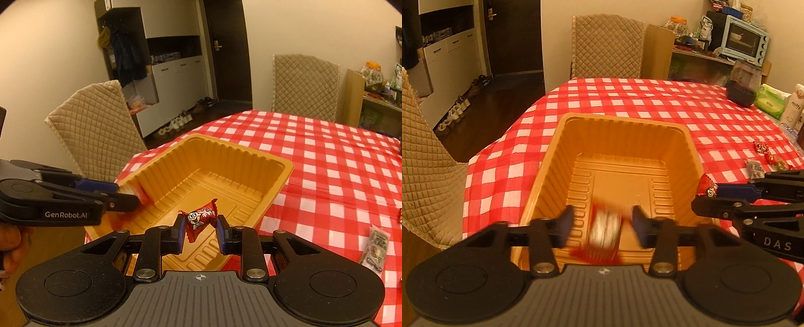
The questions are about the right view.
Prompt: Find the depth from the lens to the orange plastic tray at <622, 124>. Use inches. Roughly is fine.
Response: Looks like 13 in.

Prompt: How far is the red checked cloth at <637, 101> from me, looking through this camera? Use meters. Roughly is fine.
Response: 0.51 m.

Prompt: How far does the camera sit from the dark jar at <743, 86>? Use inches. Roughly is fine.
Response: Looks like 22 in.

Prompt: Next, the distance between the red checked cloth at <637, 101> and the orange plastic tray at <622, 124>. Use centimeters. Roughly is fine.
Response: 22 cm

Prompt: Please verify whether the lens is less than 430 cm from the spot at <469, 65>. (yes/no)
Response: Yes.

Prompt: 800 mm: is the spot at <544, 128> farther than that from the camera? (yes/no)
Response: No.

